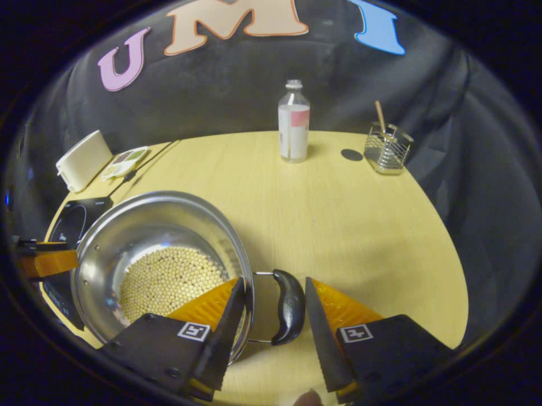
Along the camera's viewing axis, the pot near column 160, row 242 is 9.4 in out.
The z-distance from the camera to the spot at column 249, row 268 is 5.7 in.
The camera is separated from the spot at column 169, row 319 by 2.6 in.
The spot at column 207, row 154 sits 17.0 in from the camera.
The spot at column 403, row 282 lies at roughly 7.0 in from the camera.
As for the spot at column 198, row 201 and the spot at column 382, row 211, the farther away is the spot at column 382, row 211.
